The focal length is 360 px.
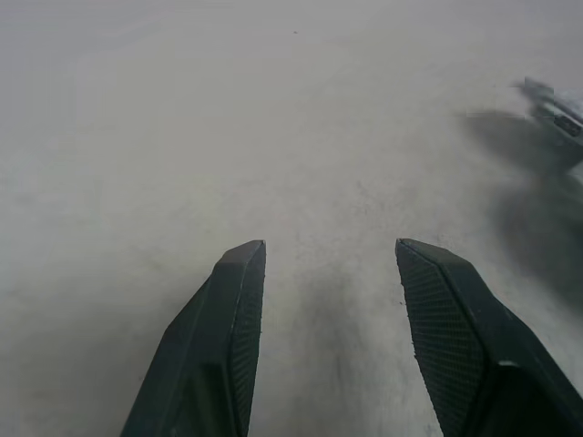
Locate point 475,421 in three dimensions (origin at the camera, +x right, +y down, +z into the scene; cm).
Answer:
(3.3, 3.6, 6.3)

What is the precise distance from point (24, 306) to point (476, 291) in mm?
131

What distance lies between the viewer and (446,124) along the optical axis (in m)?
0.208

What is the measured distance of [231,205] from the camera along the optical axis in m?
0.157

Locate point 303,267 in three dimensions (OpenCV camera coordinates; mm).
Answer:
(5, 18, 139)

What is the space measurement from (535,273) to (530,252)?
0.034ft

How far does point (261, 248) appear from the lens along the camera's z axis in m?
0.098

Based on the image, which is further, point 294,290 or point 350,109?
point 350,109

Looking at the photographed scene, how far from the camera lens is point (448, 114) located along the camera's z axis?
0.216 m

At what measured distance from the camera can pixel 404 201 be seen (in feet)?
0.538

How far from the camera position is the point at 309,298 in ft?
0.428

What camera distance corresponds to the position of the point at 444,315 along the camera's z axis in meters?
0.071

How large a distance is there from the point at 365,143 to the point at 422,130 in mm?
37

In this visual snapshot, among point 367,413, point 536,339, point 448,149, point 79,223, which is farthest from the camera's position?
point 448,149

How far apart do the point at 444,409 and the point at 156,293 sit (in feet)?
0.314

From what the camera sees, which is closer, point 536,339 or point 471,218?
point 536,339

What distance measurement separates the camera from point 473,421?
0.063m

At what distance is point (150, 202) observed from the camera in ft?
0.506

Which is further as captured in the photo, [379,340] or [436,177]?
[436,177]

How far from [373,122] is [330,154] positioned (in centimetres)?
4.1

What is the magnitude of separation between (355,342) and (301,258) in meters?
0.038

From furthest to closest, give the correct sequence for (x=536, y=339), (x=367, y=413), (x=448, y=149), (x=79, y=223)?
(x=448, y=149) → (x=79, y=223) → (x=367, y=413) → (x=536, y=339)

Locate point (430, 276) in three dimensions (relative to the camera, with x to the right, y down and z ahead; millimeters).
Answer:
(30, 12, 79)
